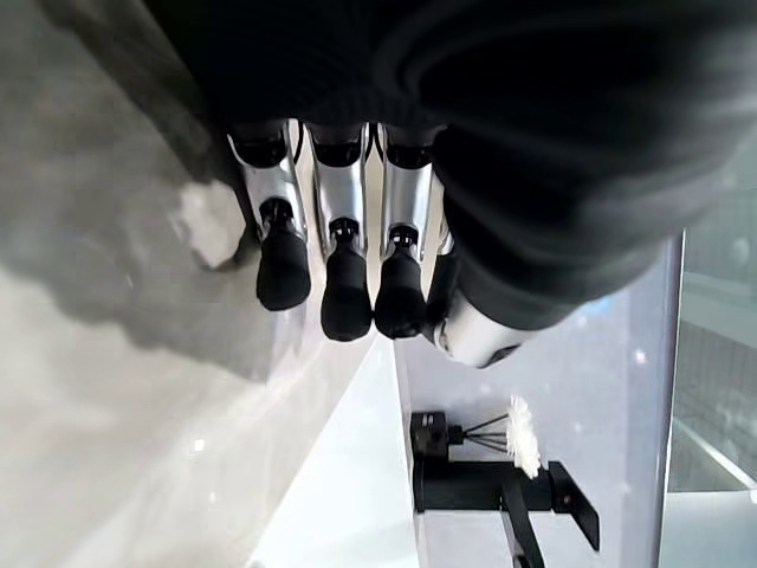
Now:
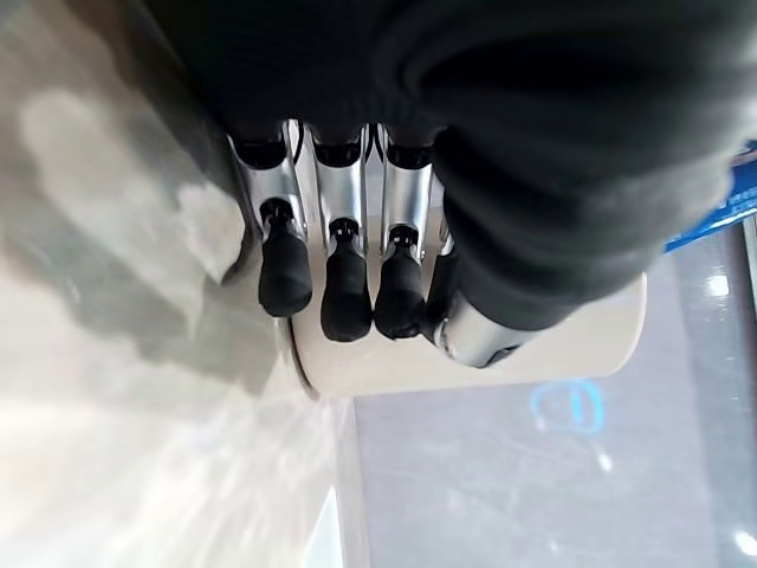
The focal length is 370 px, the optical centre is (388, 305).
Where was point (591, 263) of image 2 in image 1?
on the gripper
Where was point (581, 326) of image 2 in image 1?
hidden
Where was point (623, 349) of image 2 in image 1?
hidden
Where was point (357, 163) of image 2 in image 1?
on the gripper
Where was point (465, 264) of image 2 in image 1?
on the gripper
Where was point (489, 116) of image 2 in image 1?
on the gripper
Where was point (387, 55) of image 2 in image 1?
on the gripper
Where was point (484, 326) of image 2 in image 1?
on the gripper
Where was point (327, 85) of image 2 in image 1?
on the gripper
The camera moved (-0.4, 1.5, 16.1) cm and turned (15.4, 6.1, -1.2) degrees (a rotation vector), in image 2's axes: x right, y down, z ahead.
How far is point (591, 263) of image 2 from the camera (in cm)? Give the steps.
In image 1: it moves with the camera, so can't triangulate
Depth ≈ 5.9 cm
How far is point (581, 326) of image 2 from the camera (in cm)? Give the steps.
In image 1: hidden, so can't triangulate
Depth ≈ 18.5 cm
